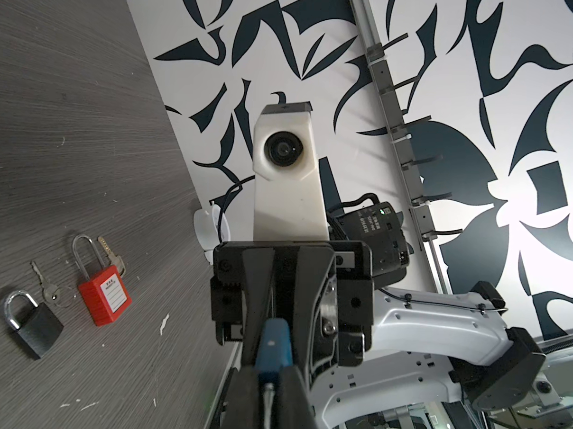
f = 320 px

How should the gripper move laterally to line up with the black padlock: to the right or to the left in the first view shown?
left
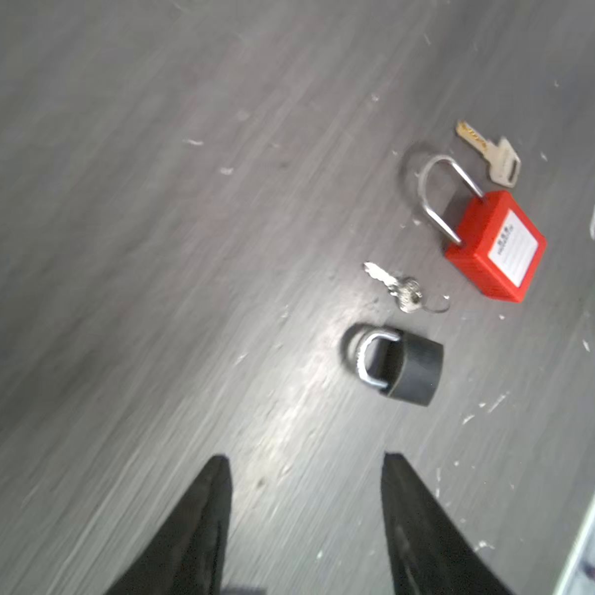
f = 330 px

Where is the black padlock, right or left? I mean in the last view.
right
